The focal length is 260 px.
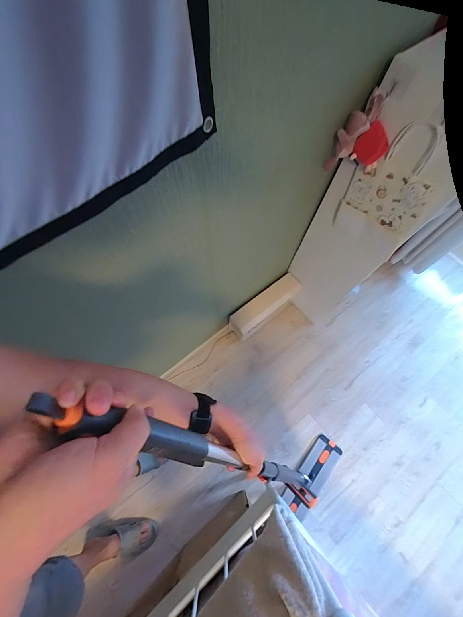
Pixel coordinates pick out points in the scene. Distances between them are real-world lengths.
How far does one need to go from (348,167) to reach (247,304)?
66.9 cm

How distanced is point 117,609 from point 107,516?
316 mm

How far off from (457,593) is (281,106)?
186.6 centimetres

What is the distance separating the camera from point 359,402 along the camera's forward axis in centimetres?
130.3

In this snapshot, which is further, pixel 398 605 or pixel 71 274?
pixel 398 605

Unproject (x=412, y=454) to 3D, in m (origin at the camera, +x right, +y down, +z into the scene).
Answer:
(0.867, 0.698, 1.237)

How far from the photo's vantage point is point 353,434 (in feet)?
4.12

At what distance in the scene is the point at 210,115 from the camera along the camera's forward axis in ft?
1.16

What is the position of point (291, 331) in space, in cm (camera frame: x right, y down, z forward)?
(32.9, 12.6, 140.9)

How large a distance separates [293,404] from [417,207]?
98.7 centimetres

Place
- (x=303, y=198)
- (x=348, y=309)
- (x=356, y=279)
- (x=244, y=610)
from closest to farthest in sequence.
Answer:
1. (x=244, y=610)
2. (x=303, y=198)
3. (x=356, y=279)
4. (x=348, y=309)

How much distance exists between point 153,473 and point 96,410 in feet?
4.03

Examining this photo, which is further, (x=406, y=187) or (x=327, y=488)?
(x=327, y=488)

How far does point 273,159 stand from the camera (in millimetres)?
558

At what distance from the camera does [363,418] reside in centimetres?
128.0

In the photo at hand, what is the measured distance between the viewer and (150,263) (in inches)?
20.76

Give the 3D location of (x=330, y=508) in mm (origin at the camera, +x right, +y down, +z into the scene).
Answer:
(443, 894, 1153)

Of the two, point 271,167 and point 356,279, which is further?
point 356,279

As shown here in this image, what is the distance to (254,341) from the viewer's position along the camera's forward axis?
1.38m

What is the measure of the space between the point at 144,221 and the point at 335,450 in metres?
1.30

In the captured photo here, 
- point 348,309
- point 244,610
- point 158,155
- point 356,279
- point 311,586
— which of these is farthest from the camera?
point 348,309

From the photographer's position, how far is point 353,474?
1.20 m

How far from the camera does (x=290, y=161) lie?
0.60 meters
